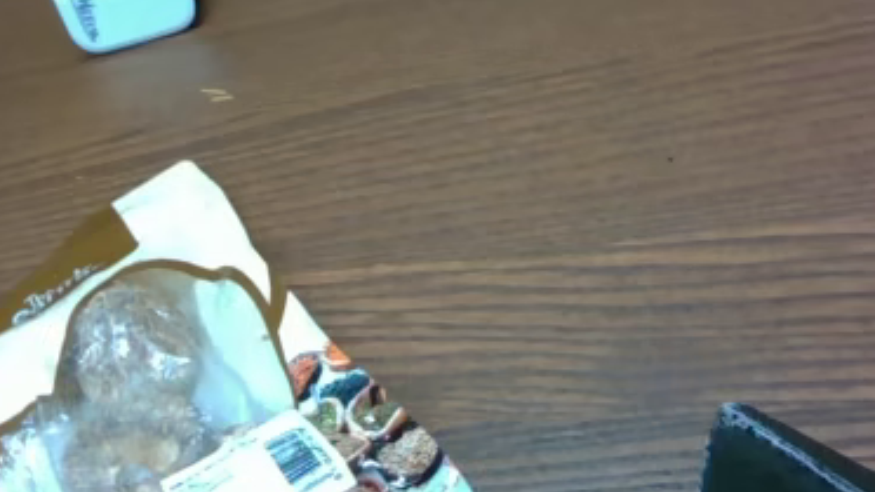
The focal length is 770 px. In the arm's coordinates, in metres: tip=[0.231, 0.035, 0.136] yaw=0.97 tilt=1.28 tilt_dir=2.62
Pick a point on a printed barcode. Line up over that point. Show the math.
Printed barcode: pixel (302, 462)
Where the gripper would land: below the image
Offset right in the image ≈ -0.039 m
Offset up in the image ≈ 0.062 m
Image right, in the arm's axes = (cos(yaw), sin(yaw)) = (cos(0.97), sin(0.97)) = (0.565, 0.825)
Image up, in the arm's axes = (-sin(yaw), cos(yaw)) = (-0.825, 0.565)
Move = offset right × image right + offset up × image up = -0.039 × (0.565, 0.825) + 0.062 × (-0.825, 0.565) = (-0.073, 0.003) m
Target = tip + move = (0.231, 0.035) + (-0.073, 0.003) = (0.158, 0.038) m
Distance to move = √((-0.073)² + 0.003²) = 0.073 m
Lined up before moving (within 0.02 m)? 0.073 ≥ 0.02, so no
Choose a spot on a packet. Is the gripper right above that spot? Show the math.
Packet: pixel (130, 375)
Where the gripper would land: below the image
Offset right in the image ≈ -0.106 m
Offset up in the image ≈ 0.105 m
Image right, in the arm's axes = (cos(yaw), sin(yaw)) = (cos(0.97), sin(0.97)) = (0.565, 0.825)
Image up, in the arm's axes = (-sin(yaw), cos(yaw)) = (-0.825, 0.565)
Move = offset right × image right + offset up × image up = -0.106 × (0.565, 0.825) + 0.105 × (-0.825, 0.565) = (-0.147, -0.028) m
Target = tip + move = (0.231, 0.035) + (-0.147, -0.028) = (0.084, 0.007) m
Distance to move = √((-0.147)² + (-0.028)²) = 0.150 m
Lined up (within 0.02 m)? 0.150 ≥ 0.02, so no
